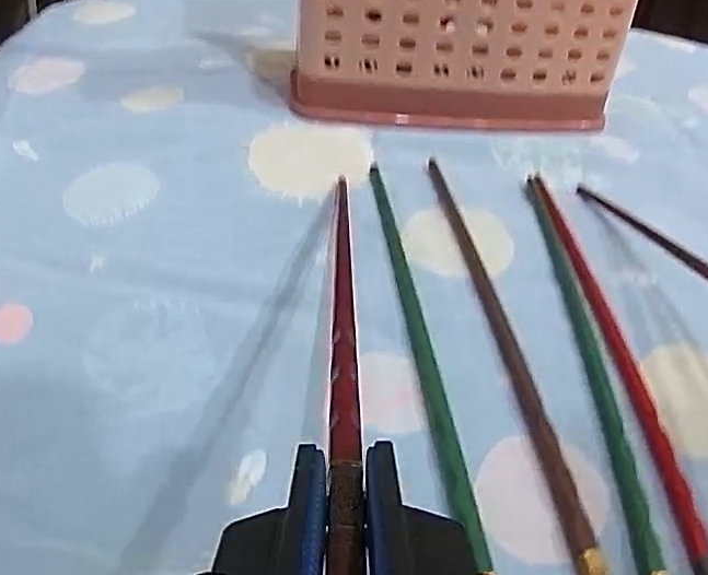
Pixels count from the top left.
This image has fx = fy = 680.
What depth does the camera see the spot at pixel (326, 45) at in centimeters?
Around 33 centimetres.
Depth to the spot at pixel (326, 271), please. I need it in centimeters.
Around 27 centimetres.
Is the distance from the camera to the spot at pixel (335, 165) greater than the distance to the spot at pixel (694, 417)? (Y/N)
Y.
